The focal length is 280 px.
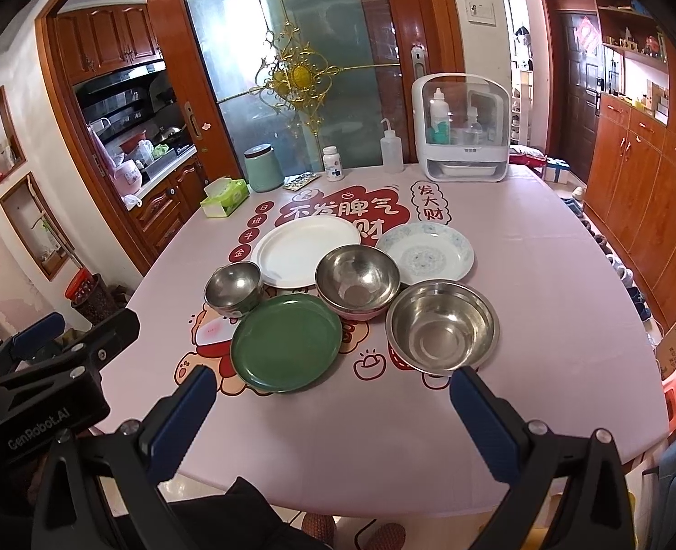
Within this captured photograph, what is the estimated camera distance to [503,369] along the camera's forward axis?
31.8 cm

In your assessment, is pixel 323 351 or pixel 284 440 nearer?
pixel 284 440

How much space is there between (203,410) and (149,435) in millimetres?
33

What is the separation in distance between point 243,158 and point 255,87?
0.269m

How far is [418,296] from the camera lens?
38.9 centimetres

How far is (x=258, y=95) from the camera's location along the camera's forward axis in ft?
2.449

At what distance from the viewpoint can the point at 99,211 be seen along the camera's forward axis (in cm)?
105.5

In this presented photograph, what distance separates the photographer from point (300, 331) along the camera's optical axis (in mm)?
421

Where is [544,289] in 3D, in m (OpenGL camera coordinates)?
(0.365, -0.022, -0.392)

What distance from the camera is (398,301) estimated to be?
37.6 cm

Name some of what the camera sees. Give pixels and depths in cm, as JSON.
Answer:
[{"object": "green plate", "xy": [286, 341], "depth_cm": 41.3}, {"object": "blue-patterned plate", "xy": [425, 252], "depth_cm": 50.1}, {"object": "large white plate", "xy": [305, 248], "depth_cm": 58.0}]

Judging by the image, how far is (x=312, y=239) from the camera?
0.604m

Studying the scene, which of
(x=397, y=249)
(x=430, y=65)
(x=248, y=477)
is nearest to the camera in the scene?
(x=248, y=477)

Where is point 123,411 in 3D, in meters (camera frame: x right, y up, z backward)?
(-0.398, -0.247, -0.352)

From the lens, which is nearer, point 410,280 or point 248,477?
point 248,477

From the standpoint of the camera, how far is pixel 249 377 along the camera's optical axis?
37.2cm

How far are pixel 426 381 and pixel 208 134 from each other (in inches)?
38.84

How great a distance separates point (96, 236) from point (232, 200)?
1.162 meters
